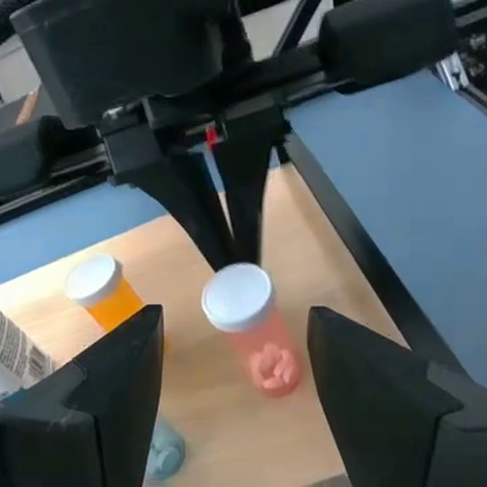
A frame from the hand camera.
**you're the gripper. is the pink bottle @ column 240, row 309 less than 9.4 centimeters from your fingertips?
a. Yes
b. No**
a. Yes

